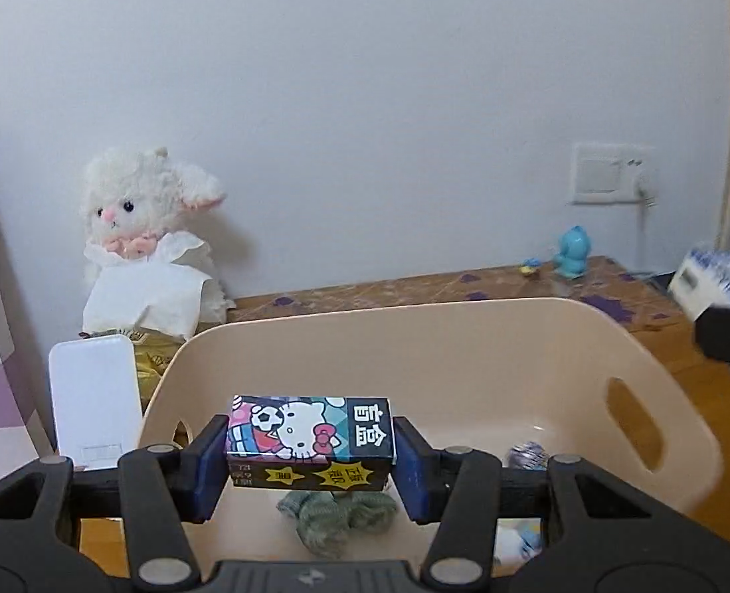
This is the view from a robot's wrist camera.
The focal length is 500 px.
Please tell me the depth of the open beige plastic basket at (663, 407) as seen from the camera. Use inches.

Its depth is about 10.1 inches.

What depth would a depth sensor at the camera report for the green cloth wad at (338, 516) (inches)?

Looks like 11.8 inches.

Is the gap between the camera and the point at (587, 55) smaller than 51 inches? Answer yes or no.

Yes.

